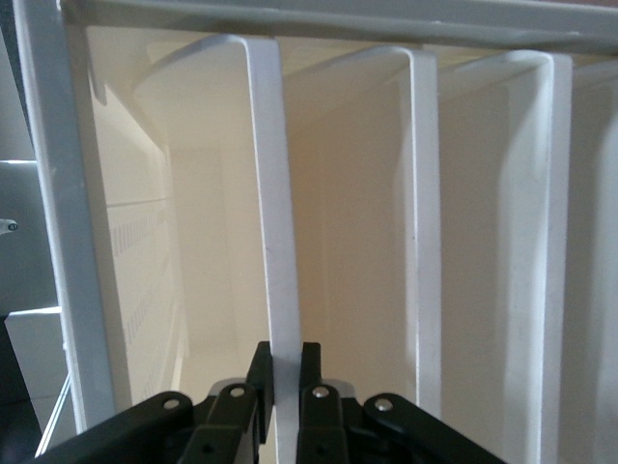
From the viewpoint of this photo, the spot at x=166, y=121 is 27.0 centimetres away.
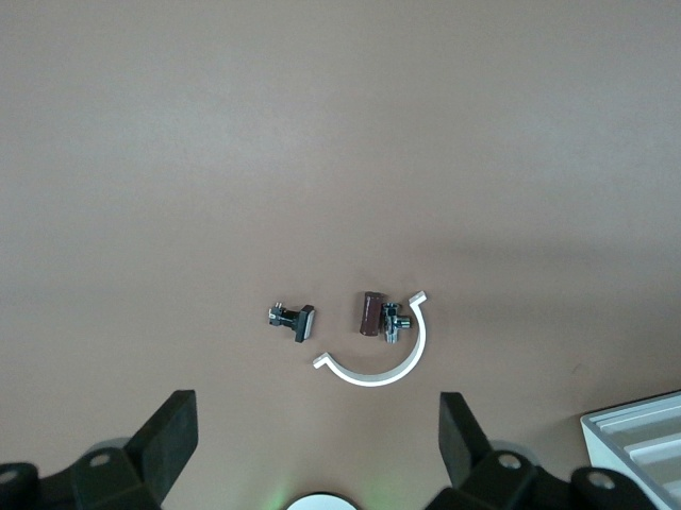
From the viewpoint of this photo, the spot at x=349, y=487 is 68.5 centimetres away.
